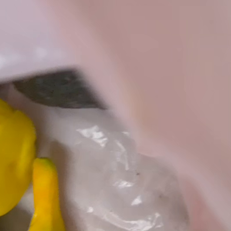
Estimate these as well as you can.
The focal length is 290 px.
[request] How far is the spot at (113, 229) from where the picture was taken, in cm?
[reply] 15.6
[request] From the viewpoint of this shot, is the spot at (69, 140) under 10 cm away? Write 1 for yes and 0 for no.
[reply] 0
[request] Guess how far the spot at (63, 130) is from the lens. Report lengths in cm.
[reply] 17.6
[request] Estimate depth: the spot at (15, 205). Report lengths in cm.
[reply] 15.8
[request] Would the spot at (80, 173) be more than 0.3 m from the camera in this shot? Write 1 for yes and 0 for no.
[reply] 0
